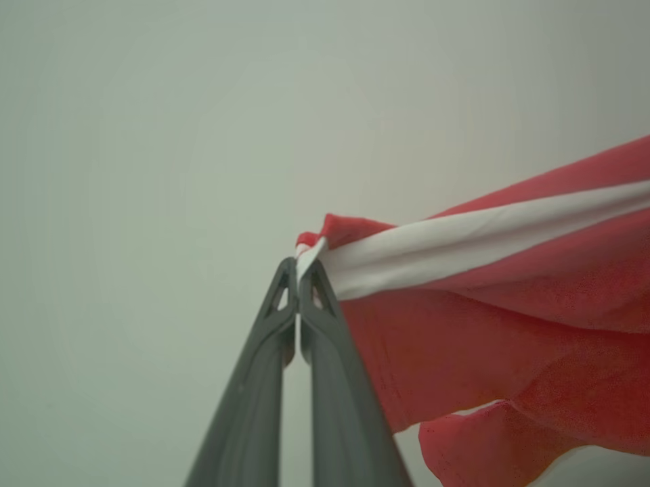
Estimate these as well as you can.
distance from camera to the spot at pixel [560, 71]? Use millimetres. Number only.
432
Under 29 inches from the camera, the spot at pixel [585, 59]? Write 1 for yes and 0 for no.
1
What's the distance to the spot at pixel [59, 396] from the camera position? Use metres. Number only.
0.353
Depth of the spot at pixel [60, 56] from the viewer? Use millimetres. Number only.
358
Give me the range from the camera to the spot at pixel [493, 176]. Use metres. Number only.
0.425
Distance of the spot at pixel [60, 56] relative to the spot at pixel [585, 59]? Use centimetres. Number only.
64.4
